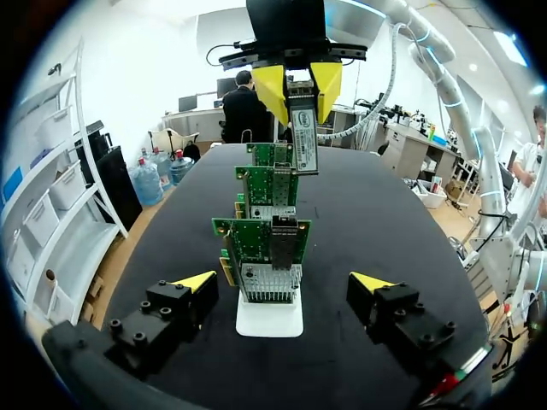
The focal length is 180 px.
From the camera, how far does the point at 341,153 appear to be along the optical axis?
25.39 inches

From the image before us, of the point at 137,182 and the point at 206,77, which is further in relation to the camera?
the point at 206,77

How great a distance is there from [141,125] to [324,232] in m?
2.568

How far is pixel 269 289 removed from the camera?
6.27 inches

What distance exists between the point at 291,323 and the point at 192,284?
0.156m

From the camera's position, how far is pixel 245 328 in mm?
177

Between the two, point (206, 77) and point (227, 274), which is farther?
point (206, 77)

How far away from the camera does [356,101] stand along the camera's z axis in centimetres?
198.9

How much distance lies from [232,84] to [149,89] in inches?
50.12

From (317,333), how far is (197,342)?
148mm

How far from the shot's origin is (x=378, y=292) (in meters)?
0.070

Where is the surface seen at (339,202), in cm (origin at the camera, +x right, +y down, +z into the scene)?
(12.9, -1.3, 38.8)

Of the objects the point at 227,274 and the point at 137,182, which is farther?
the point at 137,182

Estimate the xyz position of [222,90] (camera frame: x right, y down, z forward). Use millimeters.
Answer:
(-906, -1806, 2215)

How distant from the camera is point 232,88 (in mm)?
2194

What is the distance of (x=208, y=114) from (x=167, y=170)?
163.9 cm

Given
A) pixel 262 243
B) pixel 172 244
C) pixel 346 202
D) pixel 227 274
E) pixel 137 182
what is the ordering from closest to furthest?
1. pixel 262 243
2. pixel 227 274
3. pixel 172 244
4. pixel 346 202
5. pixel 137 182

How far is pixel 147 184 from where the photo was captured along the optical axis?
1.387m

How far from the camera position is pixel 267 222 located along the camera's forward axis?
0.388 feet

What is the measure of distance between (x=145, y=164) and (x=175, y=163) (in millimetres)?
366

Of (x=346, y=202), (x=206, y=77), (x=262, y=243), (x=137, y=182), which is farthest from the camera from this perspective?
(x=206, y=77)

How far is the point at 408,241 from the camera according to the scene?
0.298 m

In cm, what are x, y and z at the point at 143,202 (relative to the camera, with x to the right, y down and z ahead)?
(-144.4, -7.2, 146.5)
